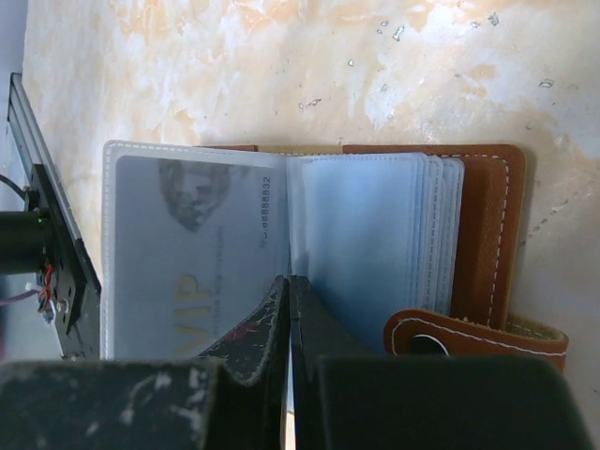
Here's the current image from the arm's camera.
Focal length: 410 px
Identify the one closer to the camera: the pale grey VIP card at column 187, row 235 or the card holder at column 375, row 235. -> card holder
If I'm looking through this camera, how far away is the tabletop at column 563, row 75? Report lengths in metres. Number only. -> 0.091
The card holder at column 375, row 235 is how far from point column 12, row 395? Report lengths in metres. Number only. -> 0.097
